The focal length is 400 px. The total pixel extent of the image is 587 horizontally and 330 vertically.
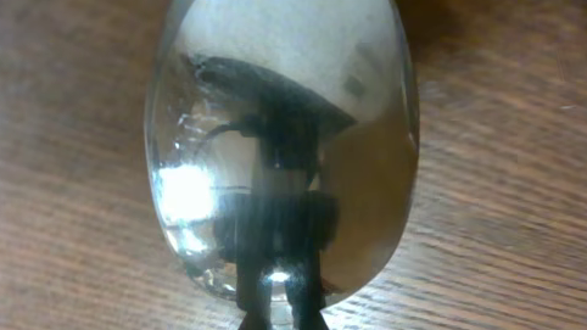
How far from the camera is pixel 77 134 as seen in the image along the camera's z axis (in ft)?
0.234

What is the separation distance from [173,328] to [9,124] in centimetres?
5.8

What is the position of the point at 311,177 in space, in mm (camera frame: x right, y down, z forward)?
(3, 2, 74)

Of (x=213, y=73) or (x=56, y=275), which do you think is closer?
(x=213, y=73)

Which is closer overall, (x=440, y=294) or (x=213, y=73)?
(x=213, y=73)

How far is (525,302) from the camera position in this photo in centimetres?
9.4

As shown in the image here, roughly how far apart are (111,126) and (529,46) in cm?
7.3

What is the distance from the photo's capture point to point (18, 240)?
0.081 metres

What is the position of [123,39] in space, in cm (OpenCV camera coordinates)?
(-2.8, -2.1, 6.5)

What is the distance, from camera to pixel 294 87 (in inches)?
2.65

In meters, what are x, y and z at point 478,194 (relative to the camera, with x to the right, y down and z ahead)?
(0.037, 0.006, 0.080)

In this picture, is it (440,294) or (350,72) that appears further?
(440,294)

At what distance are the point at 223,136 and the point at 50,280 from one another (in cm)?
5.6

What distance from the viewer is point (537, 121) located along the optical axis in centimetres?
7.3

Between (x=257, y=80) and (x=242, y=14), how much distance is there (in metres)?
0.011

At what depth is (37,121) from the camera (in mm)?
70

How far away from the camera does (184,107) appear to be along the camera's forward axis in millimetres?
68

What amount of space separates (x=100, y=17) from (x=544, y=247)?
0.323ft

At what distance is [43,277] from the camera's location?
0.282ft

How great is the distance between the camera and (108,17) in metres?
0.063
